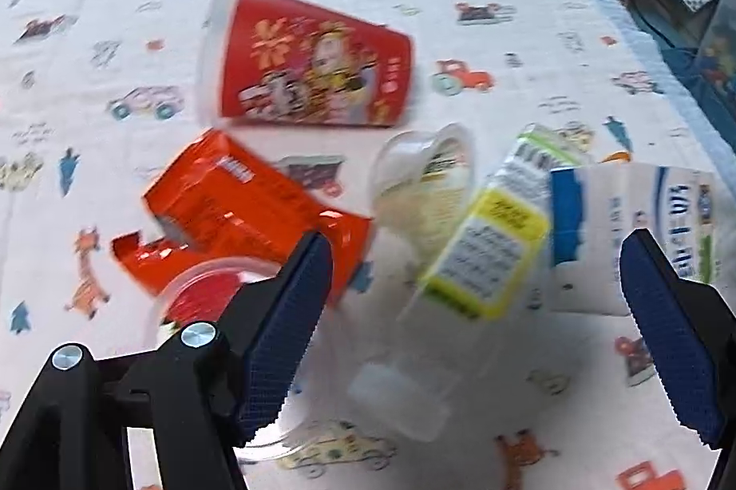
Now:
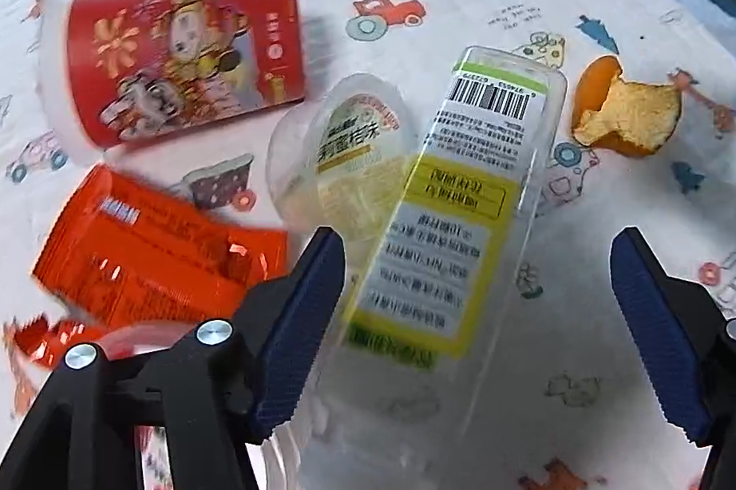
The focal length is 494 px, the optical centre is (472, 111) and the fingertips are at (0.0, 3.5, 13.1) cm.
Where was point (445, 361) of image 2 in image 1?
[484, 321]
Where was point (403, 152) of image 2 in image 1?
[467, 185]
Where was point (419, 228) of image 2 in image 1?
[483, 233]
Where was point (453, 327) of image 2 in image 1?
[495, 299]
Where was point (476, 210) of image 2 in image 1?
[522, 231]
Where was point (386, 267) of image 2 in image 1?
[457, 253]
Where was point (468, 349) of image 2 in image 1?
[500, 316]
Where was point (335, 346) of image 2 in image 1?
[414, 297]
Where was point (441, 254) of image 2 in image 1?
[494, 253]
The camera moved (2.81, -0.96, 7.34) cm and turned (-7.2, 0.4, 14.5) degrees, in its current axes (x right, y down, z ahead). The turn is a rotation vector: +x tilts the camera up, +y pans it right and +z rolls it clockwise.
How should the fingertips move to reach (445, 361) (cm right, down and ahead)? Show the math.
Same point in image 1: (484, 321)
Lens distortion: noticeable, but triangulation still works here
With the camera's turn undone = (484, 321) rotated by (7.2, -0.4, -14.5) degrees = (522, 243)
Disparity in y = 243 - 361 = -118 px
Pixels from centre = 243 - 111 = 132 px
Depth = (focal length * move down - pixels from centre * move ahead) / disparity = (494 * (-0.96) - 132 * 7.34) / (-118) = (-474.24 - 968.88) / (-118) = -1443.12 / (-118) = 12.2 cm
Right of the camera: about -0.8 cm
Down from the camera: about 6.8 cm
Offset = (right, down, depth) - fingertips = (-0.8, 6.8, 12.2) - (0.0, 3.5, 13.1) = (-0.8, 3.3, -0.9) cm
Between the fingers? no
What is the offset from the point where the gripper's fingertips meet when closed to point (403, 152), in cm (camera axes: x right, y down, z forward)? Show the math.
Same point in image 1: (467, 185)
Lens distortion: small
With the camera's turn undone = (467, 185) rotated by (7.2, -0.4, -14.5) degrees = (474, 122)
Disparity in x = 474 - 403 = 71 px
Pixels from centre = 474 - 472 = 2 px
Depth = (focal length * move right - pixels from centre * move ahead) / disparity = (494 * 2.81 - 2 * 7.34) / 71 = (1388.14 - 14.68) / 71 = 1373.46 / 71 = 19.3 cm
Right of the camera = (x - centre x) * depth / focal length = (403 - 472) * 19.3 / 494 = -2.7 cm
Down from the camera = (y - centre y) * depth / focal length = (152 - 111) * 19.3 / 494 = 1.6 cm
Offset = (right, down, depth) - fingertips = (-2.7, 1.6, 19.3) - (0.0, 3.5, 13.1) = (-2.7, -1.9, 6.2) cm
Between the fingers? no
